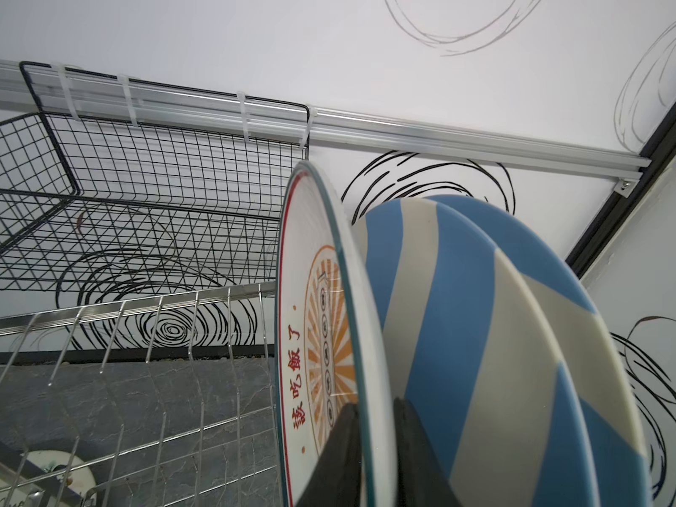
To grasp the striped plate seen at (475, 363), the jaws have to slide right.
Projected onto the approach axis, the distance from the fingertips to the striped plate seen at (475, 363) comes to 0.6 inches.
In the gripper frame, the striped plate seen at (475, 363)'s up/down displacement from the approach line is 0.2 inches up.
